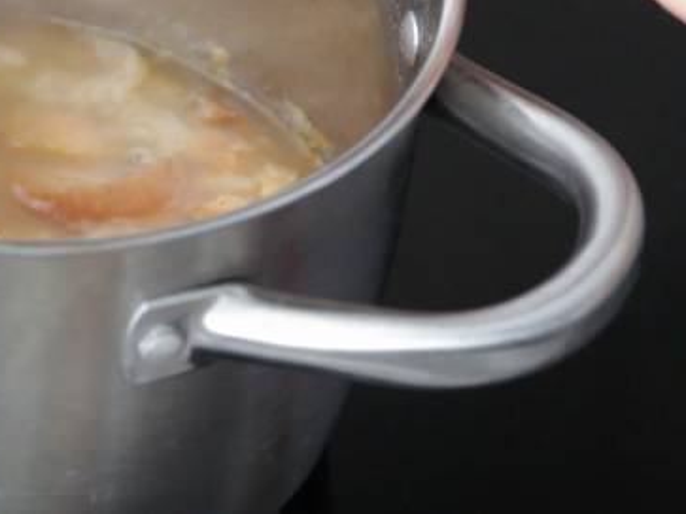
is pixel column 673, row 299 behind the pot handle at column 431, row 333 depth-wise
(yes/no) yes
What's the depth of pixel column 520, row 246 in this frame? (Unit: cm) around 80.1cm
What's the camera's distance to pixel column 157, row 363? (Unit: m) around 0.635m
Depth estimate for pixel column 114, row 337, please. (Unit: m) around 0.629m
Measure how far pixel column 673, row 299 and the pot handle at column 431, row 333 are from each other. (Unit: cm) around 19.6cm
